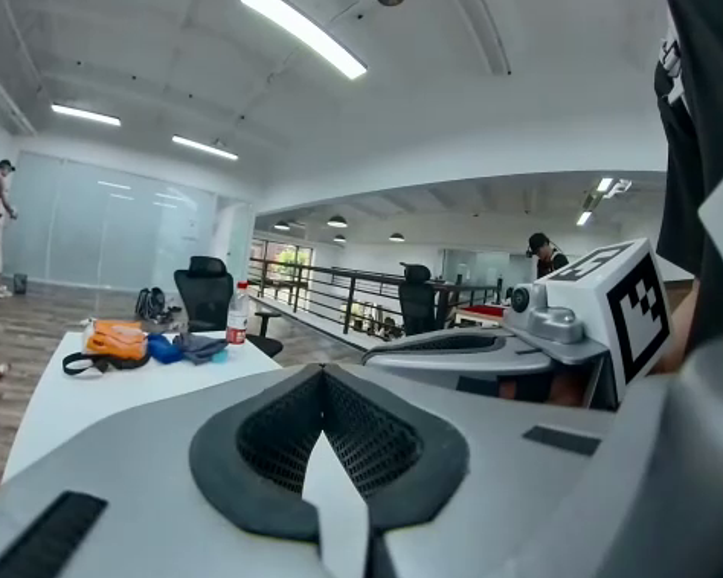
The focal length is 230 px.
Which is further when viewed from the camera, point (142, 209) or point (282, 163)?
point (282, 163)

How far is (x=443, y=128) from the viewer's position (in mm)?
2399

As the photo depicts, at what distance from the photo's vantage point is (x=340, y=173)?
3.461m

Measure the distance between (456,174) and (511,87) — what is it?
1.265m

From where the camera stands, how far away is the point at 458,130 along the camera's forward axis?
7.527ft

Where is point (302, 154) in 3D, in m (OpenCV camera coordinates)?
(-1.133, -2.712, 4.044)

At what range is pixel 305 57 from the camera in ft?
6.853

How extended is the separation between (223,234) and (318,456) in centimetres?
560.4

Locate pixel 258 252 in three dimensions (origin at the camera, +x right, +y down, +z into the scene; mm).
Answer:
(-2490, -855, 5168)

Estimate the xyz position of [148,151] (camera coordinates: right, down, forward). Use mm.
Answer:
(-4288, -2709, 2940)

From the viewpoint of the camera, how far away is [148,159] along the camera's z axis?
298.4 centimetres

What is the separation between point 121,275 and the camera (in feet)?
9.825

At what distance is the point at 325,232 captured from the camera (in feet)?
17.652

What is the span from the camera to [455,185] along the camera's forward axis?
8.314ft

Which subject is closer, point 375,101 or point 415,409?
point 415,409

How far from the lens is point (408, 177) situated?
2.751 metres

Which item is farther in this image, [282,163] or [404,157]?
[282,163]

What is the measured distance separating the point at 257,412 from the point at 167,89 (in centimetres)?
517.3

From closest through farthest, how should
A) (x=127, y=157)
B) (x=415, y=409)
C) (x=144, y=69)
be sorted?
(x=415, y=409), (x=144, y=69), (x=127, y=157)

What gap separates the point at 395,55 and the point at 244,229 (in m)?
4.641

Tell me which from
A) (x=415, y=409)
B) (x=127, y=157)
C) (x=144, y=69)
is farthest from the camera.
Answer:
(x=127, y=157)

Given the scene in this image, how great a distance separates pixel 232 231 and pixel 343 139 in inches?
136.02

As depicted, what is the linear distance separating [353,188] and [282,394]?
3.598m
